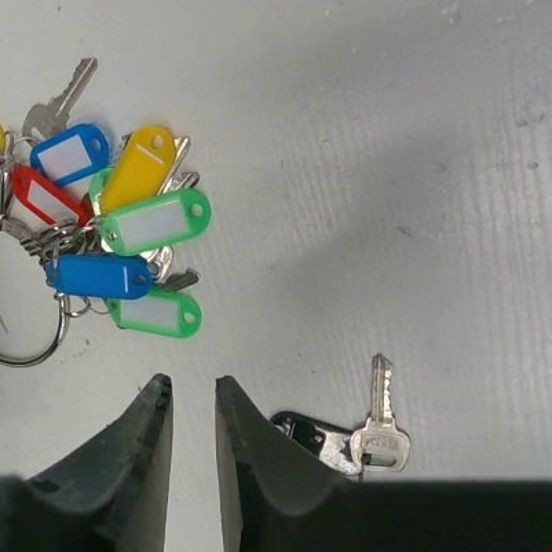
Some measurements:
Q: From the camera's view, would pushing the long yellow tag at [143, 167] on its right side make it slide toward the silver key at [46, 121]?
a: no b: yes
A: b
Q: To keep a tool well away from the silver key at [46, 121], on which side of the long yellow tag at [143, 167] should it wait, right or left in the image?
a: left b: right
A: b
Q: If the robot grabbed at the view's centre and missed the red-tagged key at [36, 193], on which side of the red-tagged key at [36, 193] did that attempt land, right or left?
a: right b: left
A: a
